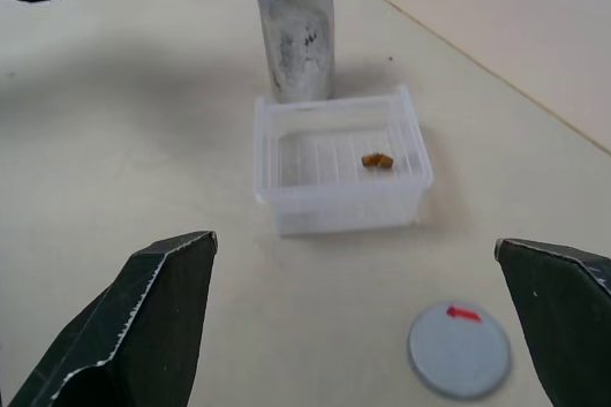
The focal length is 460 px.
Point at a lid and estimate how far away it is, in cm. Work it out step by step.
Pixel: (458, 345)
Edge pixels: (408, 350), (508, 350)
Size in pixels = 508 - 408 = 100 px
Real size ≈ 5.1 cm
Distance = focal length · real size / size in pixels = 460 · 5.1 / 100 = 23.5 cm
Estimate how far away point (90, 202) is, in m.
0.308
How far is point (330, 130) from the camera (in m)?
0.340
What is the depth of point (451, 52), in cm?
39.8
